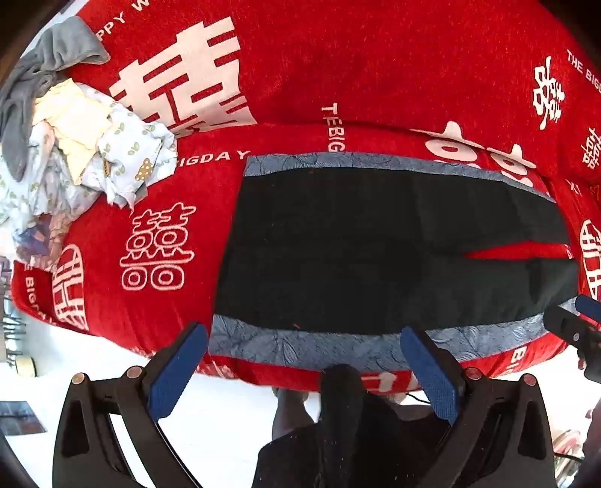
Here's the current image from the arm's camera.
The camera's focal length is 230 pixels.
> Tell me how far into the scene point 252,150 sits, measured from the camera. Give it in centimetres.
45.3
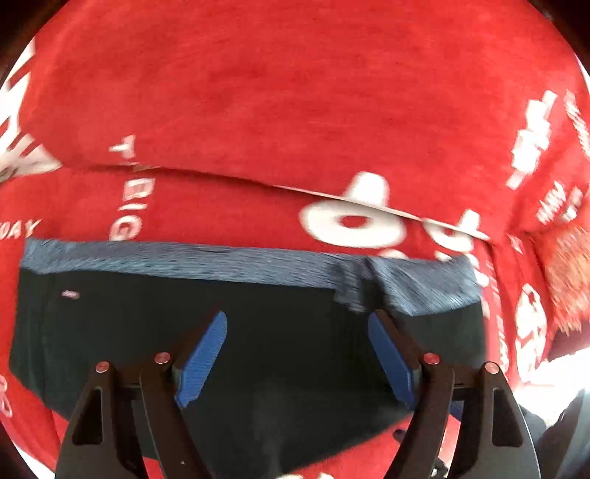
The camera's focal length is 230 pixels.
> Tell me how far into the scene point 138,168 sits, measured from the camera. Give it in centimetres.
20.9
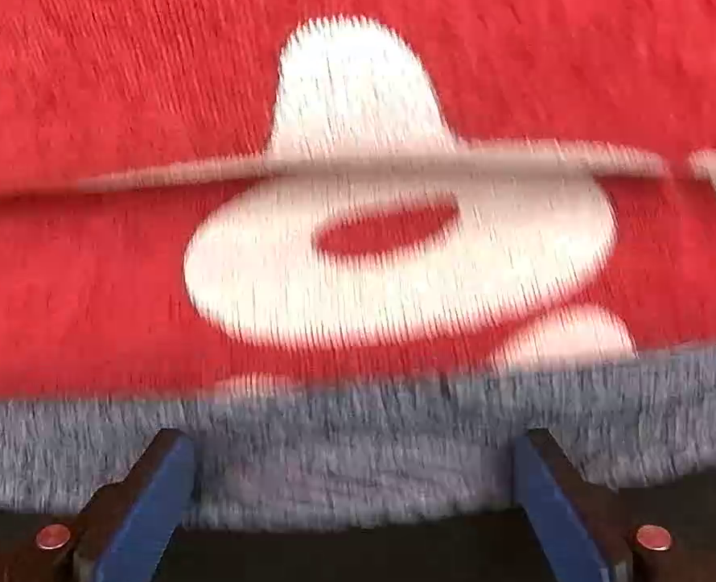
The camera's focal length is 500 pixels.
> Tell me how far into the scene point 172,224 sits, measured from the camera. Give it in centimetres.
15.6
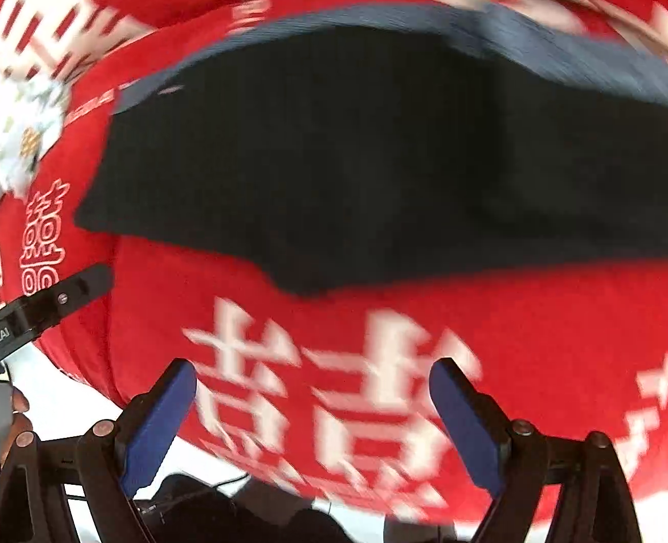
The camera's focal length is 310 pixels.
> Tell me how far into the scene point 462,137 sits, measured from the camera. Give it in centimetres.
14.8
